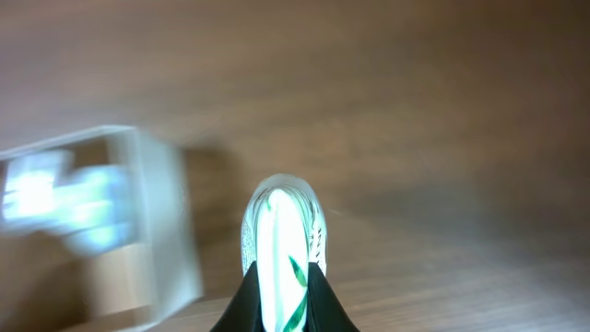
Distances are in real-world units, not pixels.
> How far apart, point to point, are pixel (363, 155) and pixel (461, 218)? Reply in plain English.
They're about 129 mm apart.
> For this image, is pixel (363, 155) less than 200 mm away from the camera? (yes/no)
no
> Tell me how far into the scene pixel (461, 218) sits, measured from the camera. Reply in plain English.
335 mm, roughly.
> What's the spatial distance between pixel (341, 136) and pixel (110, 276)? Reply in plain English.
Roughly 326 mm in a straight line.
